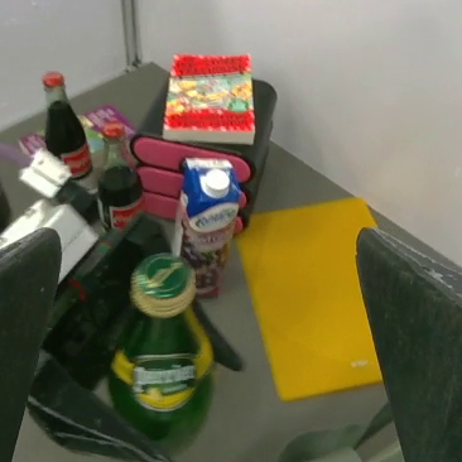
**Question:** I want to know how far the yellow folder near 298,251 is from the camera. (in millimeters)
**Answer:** About 813mm.

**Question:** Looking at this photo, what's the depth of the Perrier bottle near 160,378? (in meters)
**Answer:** About 0.27m.

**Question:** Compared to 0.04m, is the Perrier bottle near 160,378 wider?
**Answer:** Yes.

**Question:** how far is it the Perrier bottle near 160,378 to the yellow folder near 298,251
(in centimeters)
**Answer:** About 57cm.

